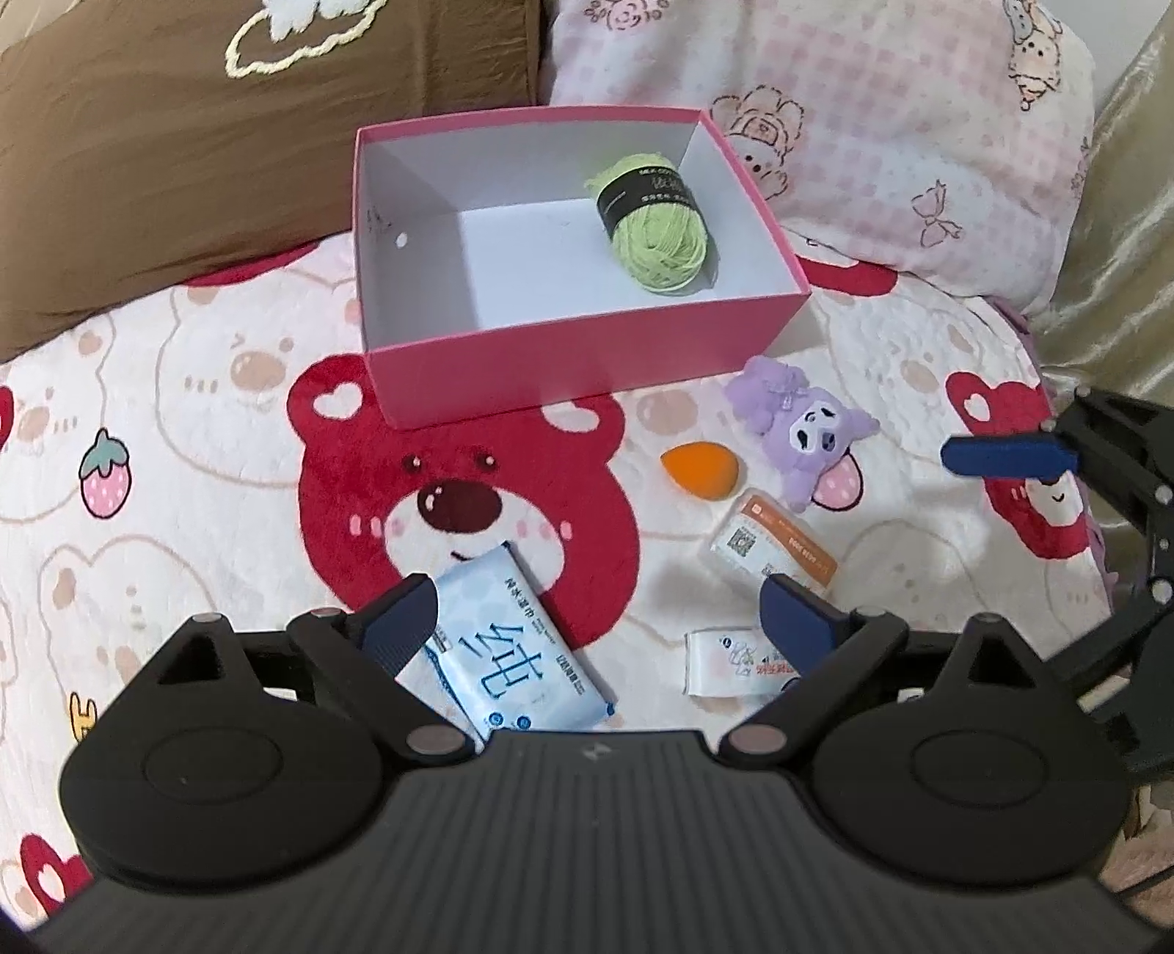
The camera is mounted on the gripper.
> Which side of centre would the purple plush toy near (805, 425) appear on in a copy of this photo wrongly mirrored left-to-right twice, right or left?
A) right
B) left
A) right
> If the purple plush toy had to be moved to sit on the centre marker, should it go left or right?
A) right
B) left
B) left
